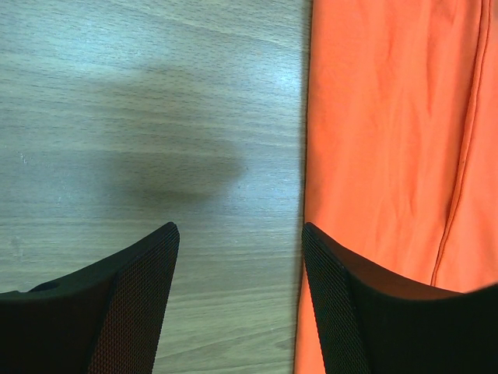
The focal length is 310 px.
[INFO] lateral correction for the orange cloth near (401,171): right
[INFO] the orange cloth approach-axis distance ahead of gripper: 72 millimeters
